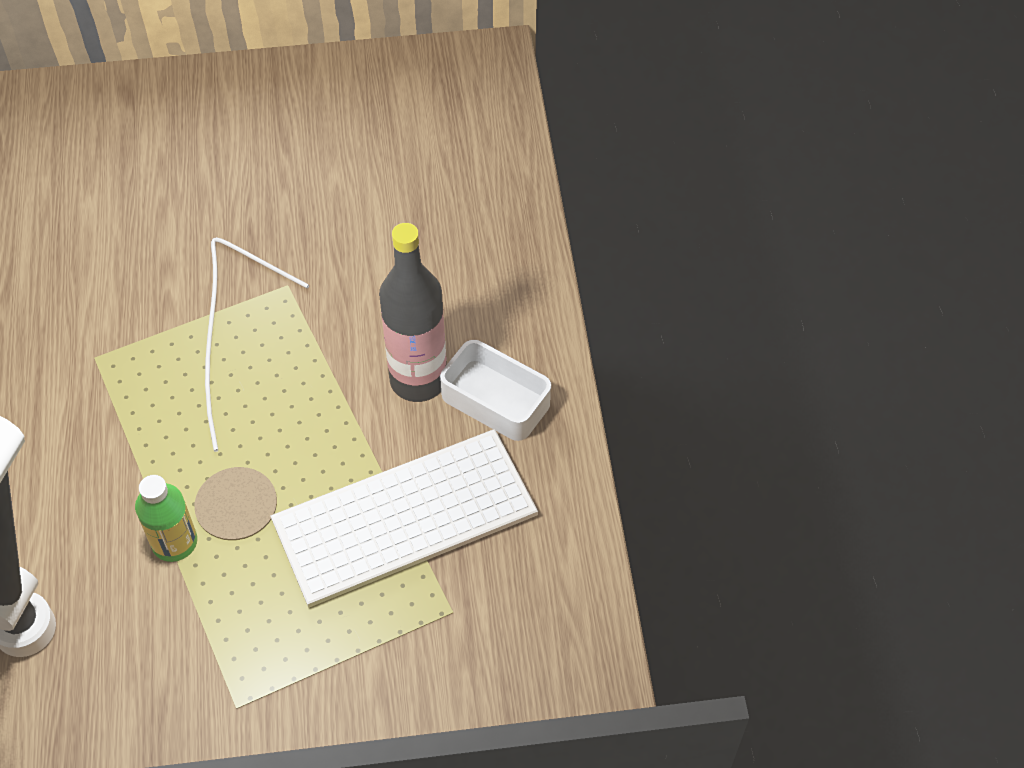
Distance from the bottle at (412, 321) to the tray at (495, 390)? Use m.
0.20
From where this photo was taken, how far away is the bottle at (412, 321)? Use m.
1.81
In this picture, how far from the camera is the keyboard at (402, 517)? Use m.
1.85
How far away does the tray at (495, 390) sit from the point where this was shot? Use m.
1.97
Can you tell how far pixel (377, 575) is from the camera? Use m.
1.81
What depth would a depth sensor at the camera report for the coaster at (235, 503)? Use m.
1.87
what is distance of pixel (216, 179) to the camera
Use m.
2.17
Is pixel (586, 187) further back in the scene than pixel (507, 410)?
Yes
